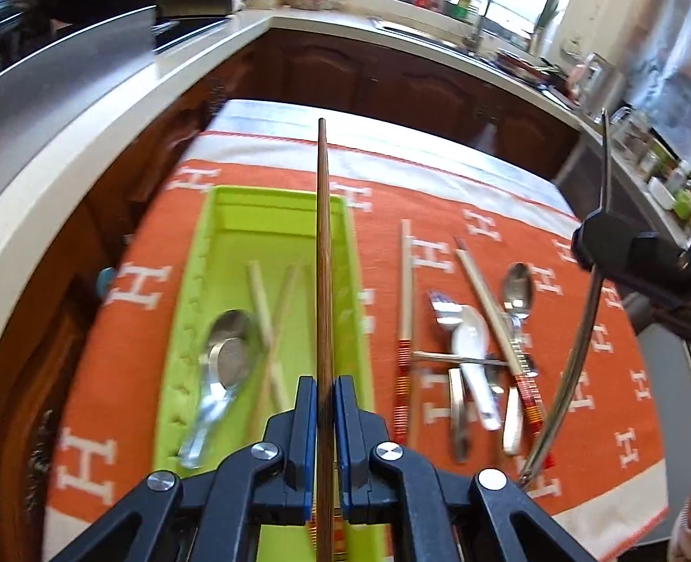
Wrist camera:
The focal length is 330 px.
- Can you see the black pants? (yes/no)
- no
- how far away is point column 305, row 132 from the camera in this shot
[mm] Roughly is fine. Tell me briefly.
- Somewhere near 450 millimetres.
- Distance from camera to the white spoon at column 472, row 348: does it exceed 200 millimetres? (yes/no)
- yes
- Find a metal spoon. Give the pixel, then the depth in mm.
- column 519, row 283, 321 millimetres
